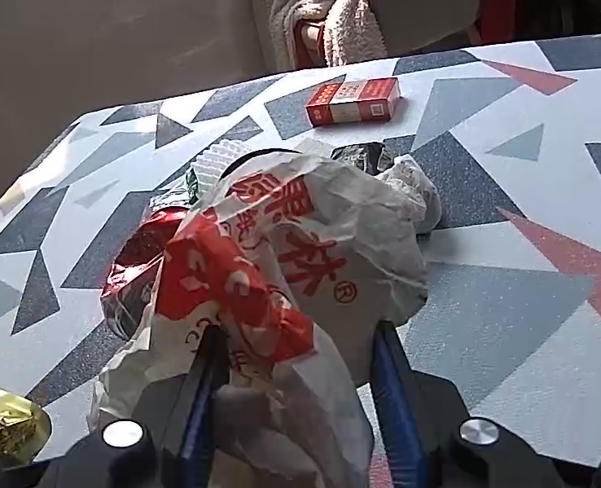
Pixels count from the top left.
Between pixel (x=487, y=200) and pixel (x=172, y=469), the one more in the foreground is pixel (x=172, y=469).
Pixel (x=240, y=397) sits 10 cm from the camera.
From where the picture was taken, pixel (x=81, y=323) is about 37 cm away.
